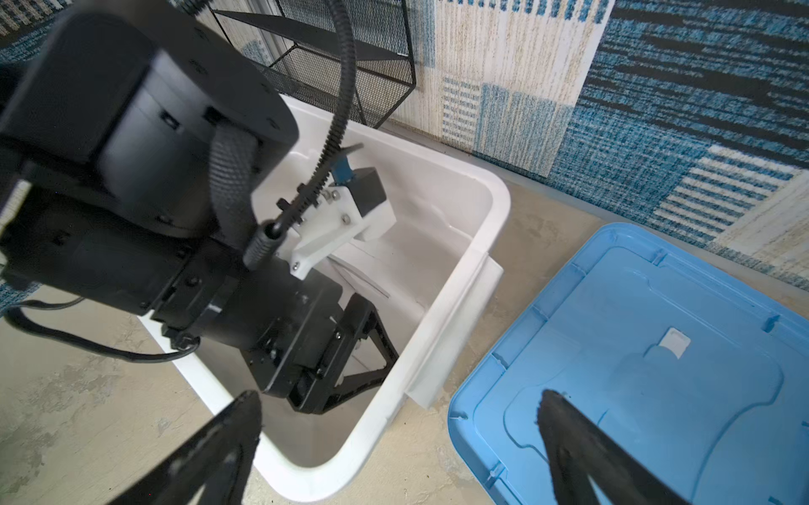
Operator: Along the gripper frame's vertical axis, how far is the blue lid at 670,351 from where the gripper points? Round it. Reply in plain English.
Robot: The up/down offset of the blue lid at 670,351 from the tool axis, in the gripper's frame, is 13 cm down.
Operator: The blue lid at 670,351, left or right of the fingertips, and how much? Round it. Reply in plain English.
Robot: The arm's lateral step to align the jaws with the blue lid at 670,351 is 28 cm right.
